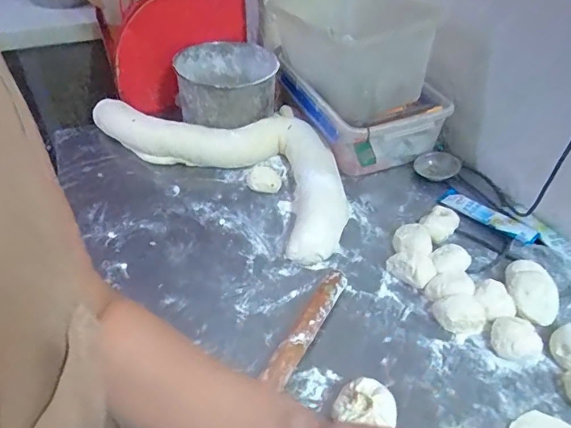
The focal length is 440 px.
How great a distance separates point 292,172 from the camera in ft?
2.851

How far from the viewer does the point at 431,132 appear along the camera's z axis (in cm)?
84.8

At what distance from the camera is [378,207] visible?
858mm

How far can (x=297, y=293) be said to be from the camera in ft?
2.195

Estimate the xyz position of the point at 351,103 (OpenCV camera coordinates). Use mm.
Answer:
(137, -231, 925)

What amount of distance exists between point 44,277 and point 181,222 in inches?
21.86

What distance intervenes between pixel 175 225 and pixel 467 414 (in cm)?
52.2

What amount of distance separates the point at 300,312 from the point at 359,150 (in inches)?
13.10

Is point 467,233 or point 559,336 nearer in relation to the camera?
point 559,336

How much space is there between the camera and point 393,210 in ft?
2.779

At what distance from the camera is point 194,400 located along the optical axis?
12.34 inches

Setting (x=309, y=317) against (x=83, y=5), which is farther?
(x=83, y=5)

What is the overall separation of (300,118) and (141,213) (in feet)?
1.205

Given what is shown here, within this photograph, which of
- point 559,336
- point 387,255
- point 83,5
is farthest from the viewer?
point 83,5

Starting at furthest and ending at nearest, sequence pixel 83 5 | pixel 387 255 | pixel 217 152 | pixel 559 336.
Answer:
pixel 83 5, pixel 217 152, pixel 387 255, pixel 559 336

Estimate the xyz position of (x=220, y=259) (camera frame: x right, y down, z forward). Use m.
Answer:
(-0.105, 0.073, 0.716)

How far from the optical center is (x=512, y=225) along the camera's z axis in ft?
2.539

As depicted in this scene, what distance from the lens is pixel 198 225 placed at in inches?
30.64

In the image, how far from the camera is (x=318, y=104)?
0.877 metres

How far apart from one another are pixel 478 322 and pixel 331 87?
0.596 metres

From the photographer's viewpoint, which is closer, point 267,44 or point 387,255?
point 387,255

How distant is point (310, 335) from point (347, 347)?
2.47 inches

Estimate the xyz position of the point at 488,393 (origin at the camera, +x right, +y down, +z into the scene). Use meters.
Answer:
(0.259, 0.229, 0.567)
